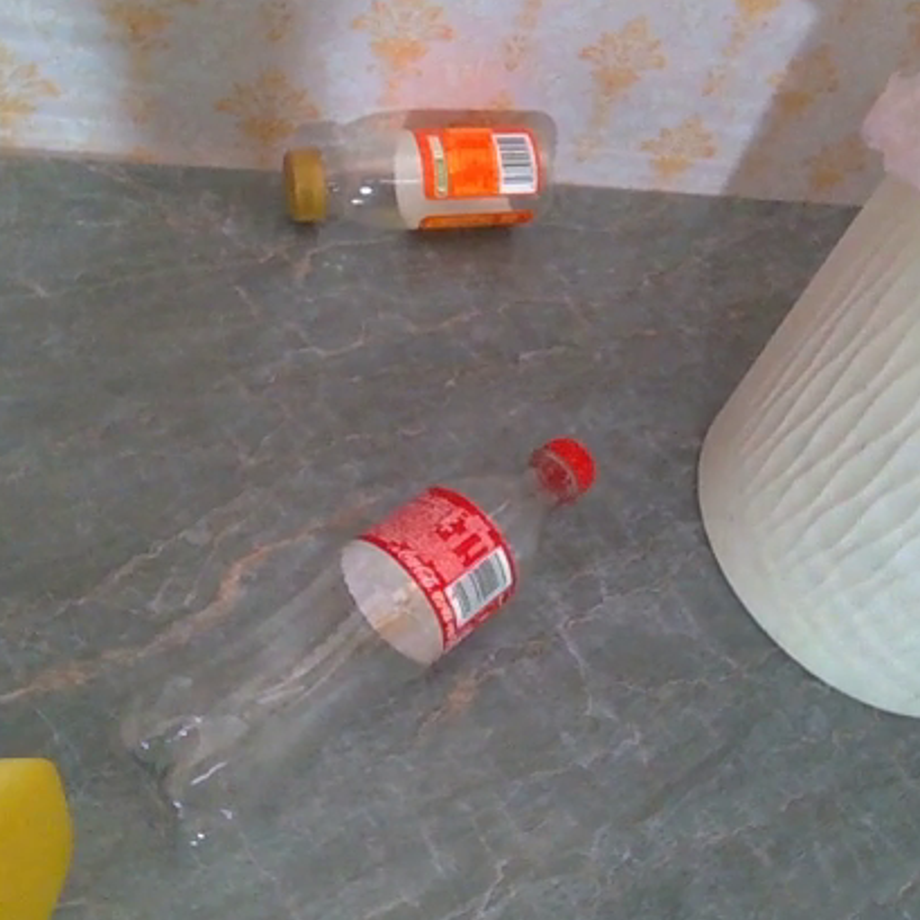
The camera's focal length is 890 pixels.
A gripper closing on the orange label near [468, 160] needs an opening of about 4 centimeters.
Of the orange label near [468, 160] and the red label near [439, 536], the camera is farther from the orange label.
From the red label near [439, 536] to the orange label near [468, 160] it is 26 centimeters.
